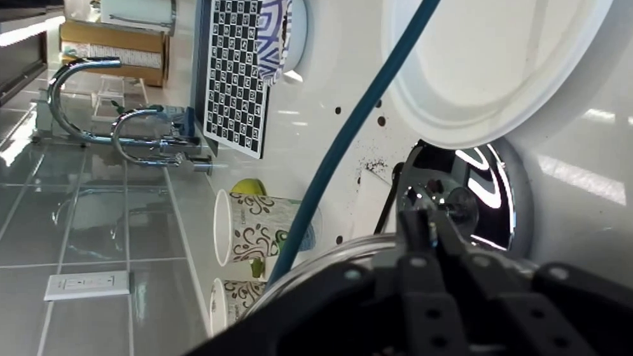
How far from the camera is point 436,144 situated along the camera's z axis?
13.04 inches

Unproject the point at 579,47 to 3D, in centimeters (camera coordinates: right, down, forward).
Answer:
(13.3, -6.6, 23.3)

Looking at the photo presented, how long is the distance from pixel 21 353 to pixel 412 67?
56.8cm

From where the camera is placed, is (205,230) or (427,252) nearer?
(427,252)

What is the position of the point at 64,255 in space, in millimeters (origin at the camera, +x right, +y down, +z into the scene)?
(-435, 135, 824)

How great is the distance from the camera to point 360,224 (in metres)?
0.47

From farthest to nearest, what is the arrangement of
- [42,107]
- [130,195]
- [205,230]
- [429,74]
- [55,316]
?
[42,107]
[130,195]
[205,230]
[55,316]
[429,74]

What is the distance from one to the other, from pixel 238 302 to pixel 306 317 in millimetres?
447

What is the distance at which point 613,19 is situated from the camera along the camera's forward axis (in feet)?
0.77

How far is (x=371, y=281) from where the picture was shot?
0.395 ft

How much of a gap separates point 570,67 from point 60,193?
1112 mm

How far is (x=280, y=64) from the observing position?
613 millimetres

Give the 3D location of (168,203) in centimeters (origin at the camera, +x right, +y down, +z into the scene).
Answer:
(-35.0, 6.1, 112.5)

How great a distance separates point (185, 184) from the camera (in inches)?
48.59

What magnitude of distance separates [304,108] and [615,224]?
1.492 ft

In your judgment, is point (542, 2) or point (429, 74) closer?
point (542, 2)

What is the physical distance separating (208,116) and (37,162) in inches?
24.24

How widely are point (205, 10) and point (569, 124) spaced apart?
143.9cm

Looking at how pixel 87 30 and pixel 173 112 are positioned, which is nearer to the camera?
pixel 173 112

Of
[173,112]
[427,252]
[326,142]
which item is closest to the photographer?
[427,252]

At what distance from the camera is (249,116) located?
2.697 ft

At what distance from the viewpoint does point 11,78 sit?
78.00 inches

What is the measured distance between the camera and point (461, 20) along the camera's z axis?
0.34 metres
